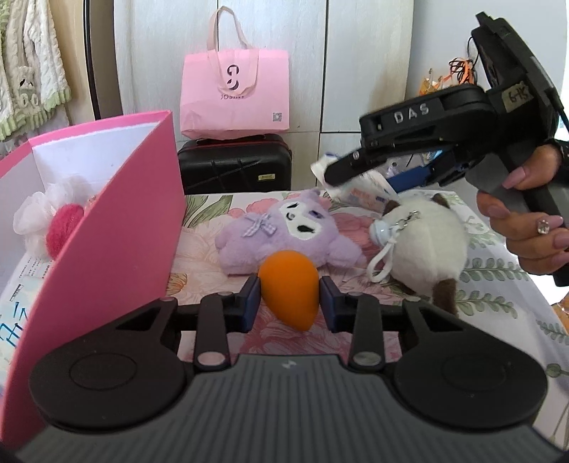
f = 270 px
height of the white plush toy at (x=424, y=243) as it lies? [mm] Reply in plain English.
The white plush toy at (x=424, y=243) rises 66 mm from the table.
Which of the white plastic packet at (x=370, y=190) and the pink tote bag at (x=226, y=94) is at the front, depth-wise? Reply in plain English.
Looking at the white plastic packet at (x=370, y=190) and the pink tote bag at (x=226, y=94), the camera sits closer to the white plastic packet.
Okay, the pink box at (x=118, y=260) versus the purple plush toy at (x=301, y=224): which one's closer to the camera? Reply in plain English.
In the depth comparison of the pink box at (x=118, y=260) and the purple plush toy at (x=301, y=224), the closer one is the pink box.
